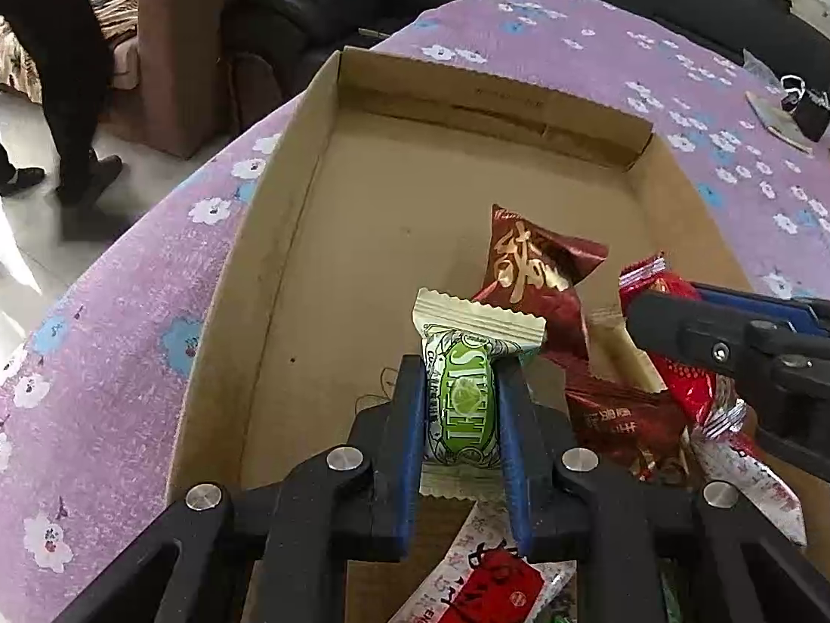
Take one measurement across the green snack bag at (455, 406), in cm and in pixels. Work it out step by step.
Physical span ≈ 4.4 cm
Edge pixels: (439, 467), (483, 305)
Apparent span = √((483 − 439)² + (467 − 305)²) = 168 px
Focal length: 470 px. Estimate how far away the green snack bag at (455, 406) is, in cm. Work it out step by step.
Distance from the camera = focal length × physical span / apparent span = 470 × 4.4 / 168 = 12.3 cm
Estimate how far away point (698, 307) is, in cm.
11.6
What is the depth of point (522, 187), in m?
0.246
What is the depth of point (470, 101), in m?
0.260
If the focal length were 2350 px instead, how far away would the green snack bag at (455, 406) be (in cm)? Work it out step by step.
Distance from the camera = focal length × physical span / apparent span = 2350 × 4.4 / 168 = 61.5 cm
